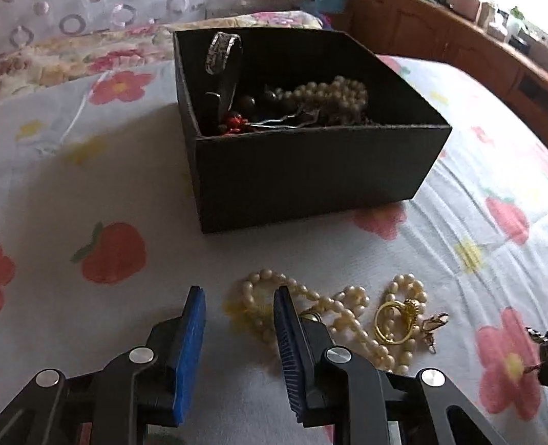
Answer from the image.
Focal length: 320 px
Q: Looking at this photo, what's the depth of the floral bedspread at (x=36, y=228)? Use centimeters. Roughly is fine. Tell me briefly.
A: Estimated at 14 cm.
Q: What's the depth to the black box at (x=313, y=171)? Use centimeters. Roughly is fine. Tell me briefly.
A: Somewhere near 13 cm.
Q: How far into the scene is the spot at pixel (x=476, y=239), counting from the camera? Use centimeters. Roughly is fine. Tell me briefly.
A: It's roughly 17 cm from the lens.
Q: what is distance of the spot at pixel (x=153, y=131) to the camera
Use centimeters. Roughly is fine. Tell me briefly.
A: About 19 cm.
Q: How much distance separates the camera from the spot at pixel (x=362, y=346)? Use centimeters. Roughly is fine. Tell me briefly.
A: The depth is 12 cm.
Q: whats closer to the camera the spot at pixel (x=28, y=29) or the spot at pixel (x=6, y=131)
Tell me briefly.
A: the spot at pixel (x=6, y=131)
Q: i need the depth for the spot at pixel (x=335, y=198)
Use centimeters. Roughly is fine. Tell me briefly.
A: Its depth is about 16 cm.
